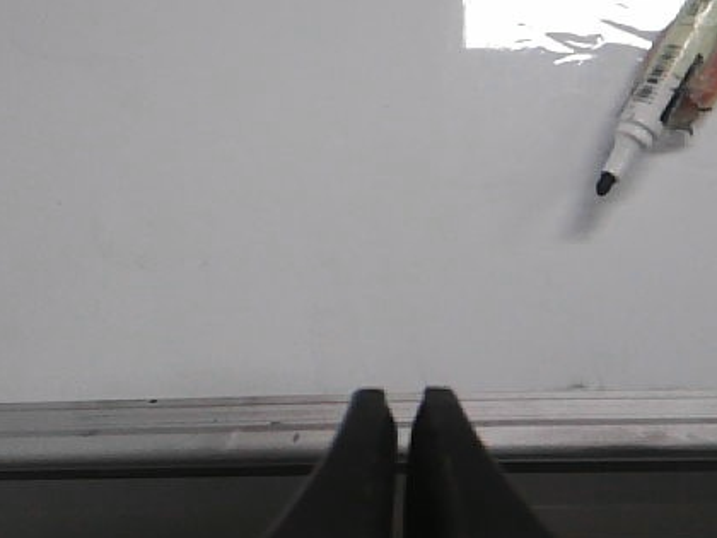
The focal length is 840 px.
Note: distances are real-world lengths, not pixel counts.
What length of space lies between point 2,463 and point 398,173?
16.1 centimetres

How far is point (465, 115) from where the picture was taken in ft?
0.99

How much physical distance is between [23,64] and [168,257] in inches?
3.73

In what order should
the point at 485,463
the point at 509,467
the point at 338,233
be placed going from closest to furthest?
the point at 485,463, the point at 509,467, the point at 338,233

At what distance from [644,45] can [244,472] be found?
20.6 cm

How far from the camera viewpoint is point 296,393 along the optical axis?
0.28 m

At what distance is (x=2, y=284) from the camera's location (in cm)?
30.0

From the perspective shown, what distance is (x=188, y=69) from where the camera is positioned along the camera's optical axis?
313mm

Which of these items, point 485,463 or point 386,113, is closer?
point 485,463

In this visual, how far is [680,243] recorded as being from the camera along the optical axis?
0.937ft

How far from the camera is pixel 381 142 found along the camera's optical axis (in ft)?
0.99

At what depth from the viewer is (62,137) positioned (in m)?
0.31

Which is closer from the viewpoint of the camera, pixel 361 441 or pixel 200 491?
pixel 361 441

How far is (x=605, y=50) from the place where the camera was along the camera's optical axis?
302mm

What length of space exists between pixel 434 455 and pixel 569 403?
191 mm

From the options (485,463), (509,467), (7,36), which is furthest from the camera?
(7,36)

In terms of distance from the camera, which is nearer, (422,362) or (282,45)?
(422,362)

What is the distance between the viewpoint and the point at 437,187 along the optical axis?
296 millimetres

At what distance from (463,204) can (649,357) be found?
0.265 ft

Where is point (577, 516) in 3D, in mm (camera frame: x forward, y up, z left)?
(288, -83, -74)

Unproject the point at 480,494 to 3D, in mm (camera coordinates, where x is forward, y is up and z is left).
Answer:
(86, -23, -12)

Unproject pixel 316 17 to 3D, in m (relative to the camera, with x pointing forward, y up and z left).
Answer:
(0.314, 0.095, 0.016)

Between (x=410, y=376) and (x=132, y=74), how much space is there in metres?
0.15
